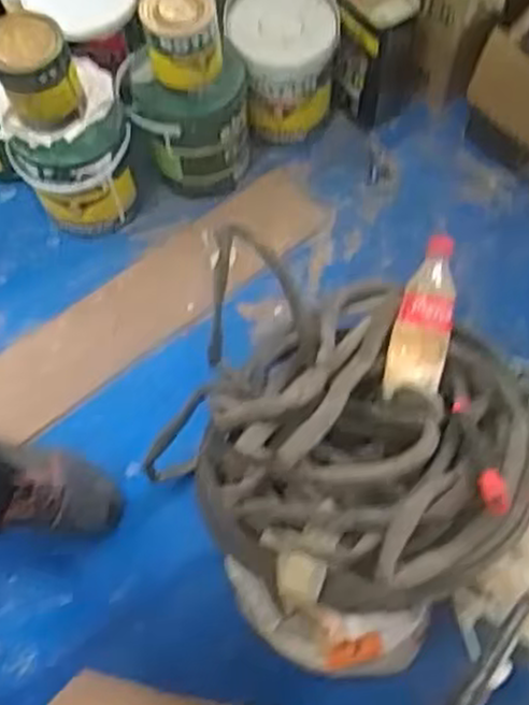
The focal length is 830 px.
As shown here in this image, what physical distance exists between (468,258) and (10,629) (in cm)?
94.3

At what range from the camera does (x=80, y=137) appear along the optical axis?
48.96 inches

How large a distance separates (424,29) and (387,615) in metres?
0.983

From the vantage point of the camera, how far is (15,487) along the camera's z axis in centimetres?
109.2

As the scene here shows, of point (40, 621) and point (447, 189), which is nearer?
point (40, 621)

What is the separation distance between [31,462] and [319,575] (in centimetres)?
49.6

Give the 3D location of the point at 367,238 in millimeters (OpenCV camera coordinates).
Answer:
(176, -195, 1410)

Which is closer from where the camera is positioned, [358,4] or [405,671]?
[405,671]

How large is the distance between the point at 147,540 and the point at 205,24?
2.368ft

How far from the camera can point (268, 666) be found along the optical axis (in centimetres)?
111.1

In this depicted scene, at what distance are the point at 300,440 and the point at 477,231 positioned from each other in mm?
782

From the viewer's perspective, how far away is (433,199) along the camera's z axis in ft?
4.861

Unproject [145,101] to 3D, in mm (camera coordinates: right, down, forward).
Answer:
(-179, -381, 1281)

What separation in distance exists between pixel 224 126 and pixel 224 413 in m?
0.591

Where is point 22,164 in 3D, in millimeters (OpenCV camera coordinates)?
(-350, -273, 1238)

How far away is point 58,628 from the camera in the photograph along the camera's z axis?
3.801ft

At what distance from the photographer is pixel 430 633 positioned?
106.9cm

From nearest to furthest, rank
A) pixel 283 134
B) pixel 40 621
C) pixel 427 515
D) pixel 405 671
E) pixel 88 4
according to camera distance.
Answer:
pixel 427 515, pixel 405 671, pixel 40 621, pixel 88 4, pixel 283 134

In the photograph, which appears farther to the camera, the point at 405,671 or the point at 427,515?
the point at 405,671

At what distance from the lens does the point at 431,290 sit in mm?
920

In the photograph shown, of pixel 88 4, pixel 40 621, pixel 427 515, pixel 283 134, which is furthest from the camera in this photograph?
pixel 283 134

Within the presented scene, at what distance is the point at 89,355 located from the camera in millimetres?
1310

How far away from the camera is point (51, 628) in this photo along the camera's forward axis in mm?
1157
